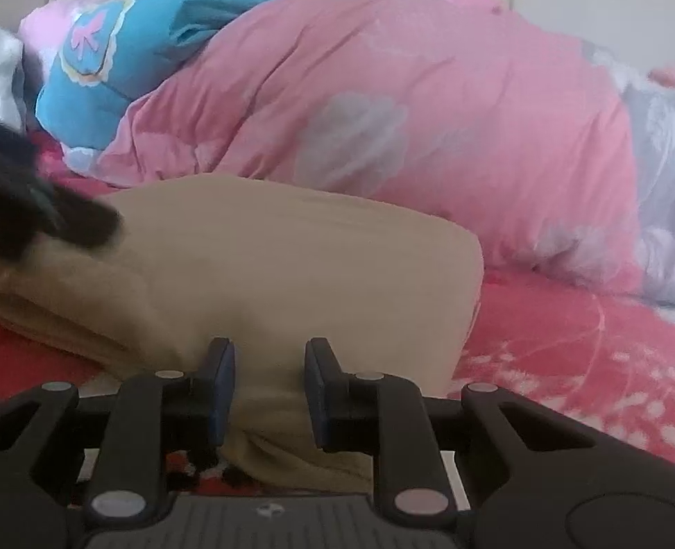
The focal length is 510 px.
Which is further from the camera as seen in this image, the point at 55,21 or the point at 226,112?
the point at 55,21

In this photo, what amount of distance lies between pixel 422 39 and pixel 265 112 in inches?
6.69

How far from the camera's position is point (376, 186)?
1.532 ft

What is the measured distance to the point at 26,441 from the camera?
6.4cm

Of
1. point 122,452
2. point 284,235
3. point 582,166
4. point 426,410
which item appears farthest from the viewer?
point 582,166

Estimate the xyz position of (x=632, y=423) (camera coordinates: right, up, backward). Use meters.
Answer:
(0.142, -0.072, -0.213)

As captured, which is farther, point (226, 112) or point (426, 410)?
point (226, 112)

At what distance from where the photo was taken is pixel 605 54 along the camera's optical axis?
483 millimetres

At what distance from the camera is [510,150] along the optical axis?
0.426 m

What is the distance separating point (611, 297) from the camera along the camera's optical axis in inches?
17.31

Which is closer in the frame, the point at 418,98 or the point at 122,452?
the point at 122,452

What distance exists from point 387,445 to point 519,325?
27.9cm

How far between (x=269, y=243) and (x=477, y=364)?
12.2 centimetres

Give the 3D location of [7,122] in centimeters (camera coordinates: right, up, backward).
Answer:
(-47.7, 21.7, -62.6)

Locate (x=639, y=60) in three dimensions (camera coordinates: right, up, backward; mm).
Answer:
(1832, 1190, -2506)

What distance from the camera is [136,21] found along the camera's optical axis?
17.33 inches

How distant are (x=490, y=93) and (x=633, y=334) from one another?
23.5cm

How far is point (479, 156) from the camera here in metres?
0.434

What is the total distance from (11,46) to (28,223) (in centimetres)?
77.4

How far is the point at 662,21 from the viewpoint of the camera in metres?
2.385

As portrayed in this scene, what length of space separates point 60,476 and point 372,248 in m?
0.211

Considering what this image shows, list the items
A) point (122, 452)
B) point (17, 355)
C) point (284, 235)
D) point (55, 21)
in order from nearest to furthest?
point (122, 452)
point (17, 355)
point (284, 235)
point (55, 21)

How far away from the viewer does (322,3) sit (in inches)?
18.37
